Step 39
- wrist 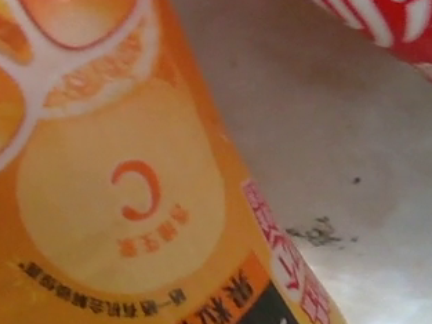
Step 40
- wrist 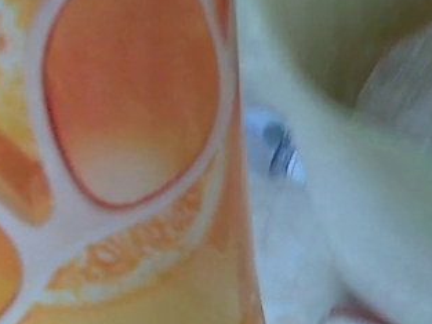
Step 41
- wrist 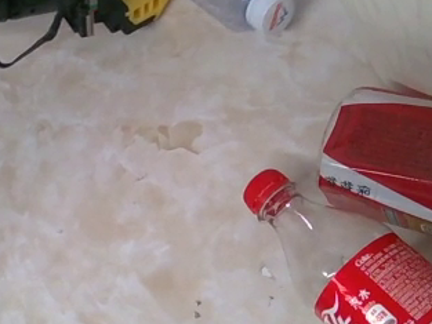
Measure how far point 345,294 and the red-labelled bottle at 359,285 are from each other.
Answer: around 0.8 cm
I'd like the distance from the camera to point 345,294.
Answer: around 28.3 cm
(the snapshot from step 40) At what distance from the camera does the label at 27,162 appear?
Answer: around 4.9 cm
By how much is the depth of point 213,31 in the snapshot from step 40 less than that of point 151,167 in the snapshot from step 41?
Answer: 37.0 cm
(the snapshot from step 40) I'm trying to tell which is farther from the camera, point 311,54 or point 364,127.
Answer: point 311,54
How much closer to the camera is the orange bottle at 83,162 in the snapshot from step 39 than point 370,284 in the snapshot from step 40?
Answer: 25.2 cm
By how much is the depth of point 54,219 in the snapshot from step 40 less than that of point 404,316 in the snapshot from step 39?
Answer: 8.6 cm
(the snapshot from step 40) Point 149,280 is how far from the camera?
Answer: around 5.6 cm
